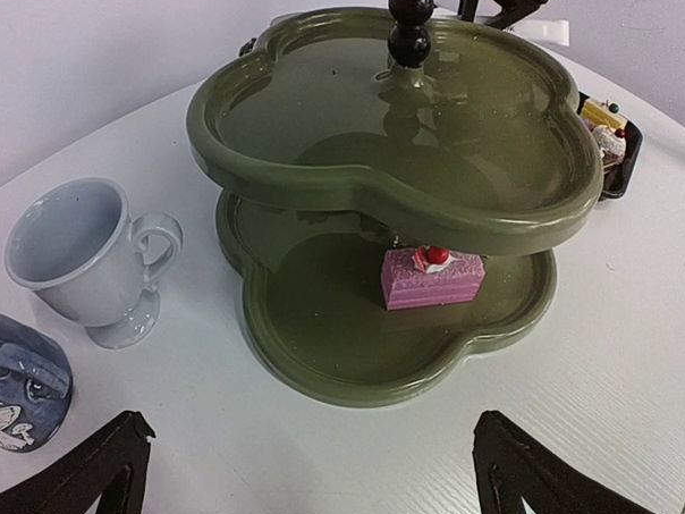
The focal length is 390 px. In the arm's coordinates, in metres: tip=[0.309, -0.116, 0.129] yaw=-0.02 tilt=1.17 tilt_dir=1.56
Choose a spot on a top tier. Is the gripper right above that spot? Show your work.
Top tier: pixel (415, 121)
Going straight down, the gripper lands at: (319, 485)
Gap right in the image ≈ 0.052 m
Gap up in the image ≈ 0.145 m
Image right, in the arm's axes = (cos(yaw), sin(yaw)) = (cos(-0.02), sin(-0.02)) = (1.000, -0.020)
Image up, in the arm's axes = (-sin(yaw), cos(yaw)) = (0.020, 1.000)
Move = gap right · image right + gap up · image up = 0.052 · (1.000, -0.020) + 0.145 · (0.020, 1.000) = (0.055, 0.144) m
Target = tip + move = (0.309, -0.116) + (0.055, 0.144) = (0.364, 0.028) m
Distance to move = √(0.055² + 0.144²) = 0.154 m
Lined up (within 0.02 m)? 0.154 ≥ 0.02, so no
